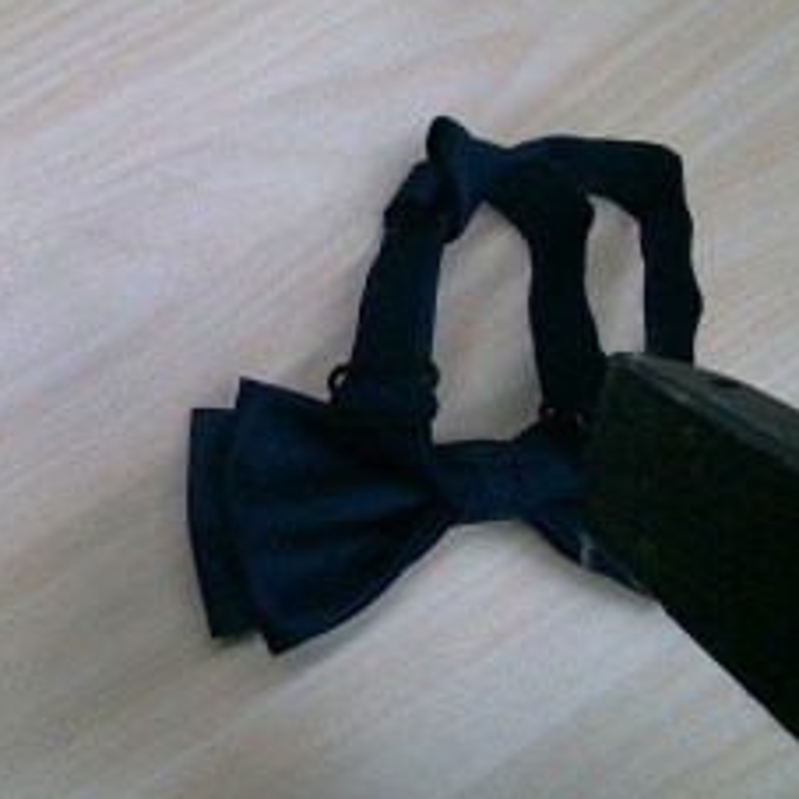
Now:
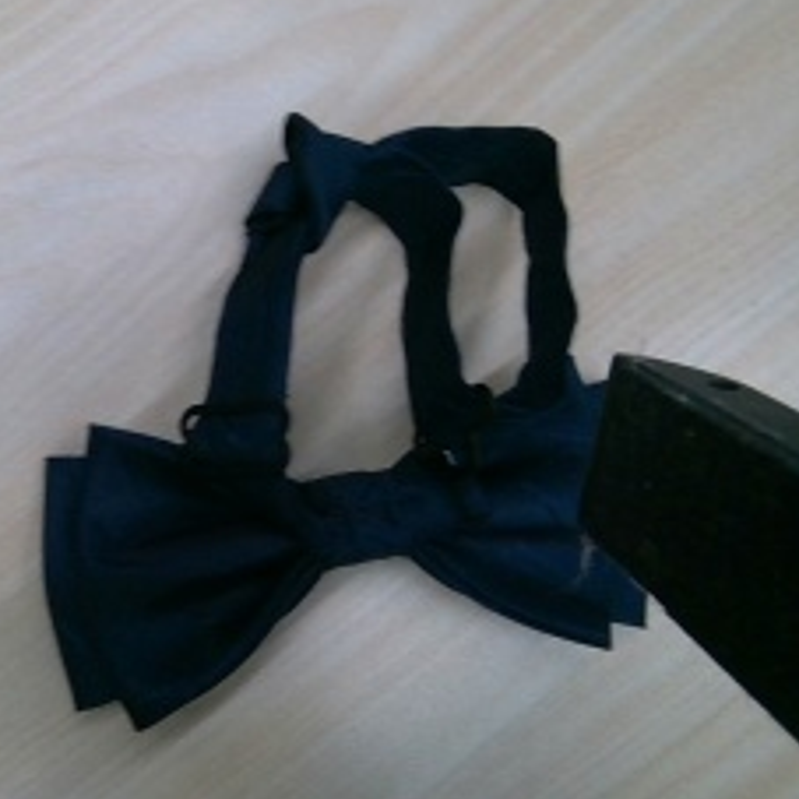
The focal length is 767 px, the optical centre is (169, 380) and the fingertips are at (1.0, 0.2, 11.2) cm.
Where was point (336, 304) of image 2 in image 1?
[467, 290]
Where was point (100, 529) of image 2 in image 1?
[245, 473]
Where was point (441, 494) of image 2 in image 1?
[566, 461]
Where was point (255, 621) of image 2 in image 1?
[384, 567]
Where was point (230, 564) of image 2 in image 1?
[364, 513]
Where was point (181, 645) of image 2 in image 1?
[315, 583]
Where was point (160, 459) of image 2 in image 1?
[304, 412]
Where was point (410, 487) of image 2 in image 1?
[534, 454]
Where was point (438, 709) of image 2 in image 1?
[543, 668]
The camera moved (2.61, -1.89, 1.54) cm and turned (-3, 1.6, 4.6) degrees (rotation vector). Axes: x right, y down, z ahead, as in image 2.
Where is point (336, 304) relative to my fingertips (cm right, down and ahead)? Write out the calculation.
In image 1: (467, 290)
Lens distortion: small
With the camera's turn undone = (467, 290) rotated by (3, -1.6, -4.6) degrees = (435, 227)
Disparity in x = 435 - 336 = 99 px
Pixels from centre = 435 - 169 = 266 px
Depth = (focal length * move right - pixels from centre * move ahead) / disparity = (767 * 2.61 - 266 * 1.54) / 99 = (2001.87 - 409.64) / 99 = 1592.23 / 99 = 16.1 cm
Right of the camera = (x - centre x) * depth / focal length = (336 - 169) * 16.1 / 767 = 3.5 cm
Down from the camera = (y - centre y) * depth / focal length = (304 - 380) * 16.1 / 767 = -1.6 cm
Offset = (right, down, depth) - fingertips = (3.5, -1.6, 16.1) - (1.0, 0.2, 11.2) = (2.5, -1.8, 4.9) cm
Between the fingers? no
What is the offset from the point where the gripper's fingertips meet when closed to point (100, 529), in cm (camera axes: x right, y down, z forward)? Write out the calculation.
In image 1: (245, 473)
Lens distortion: small
With the camera's turn undone = (245, 473) rotated by (3, -1.6, -4.6) degrees = (229, 427)
Disparity in x = 229 - 100 = 129 px
Pixels from centre = 229 - 169 = 60 px
Depth = (focal length * move right - pixels from centre * move ahead) / disparity = (767 * 2.61 - 60 * 1.54) / 129 = (2001.87 - 92.4) / 129 = 1909.47 / 129 = 14.8 cm
Right of the camera = (x - centre x) * depth / focal length = (100 - 169) * 14.8 / 767 = -1.3 cm
Down from the camera = (y - centre y) * depth / focal length = (529 - 380) * 14.8 / 767 = 2.9 cm
Offset = (right, down, depth) - fingertips = (-1.3, 2.9, 14.8) - (1.0, 0.2, 11.2) = (-2.3, 2.7, 3.6) cm
Between the fingers? no
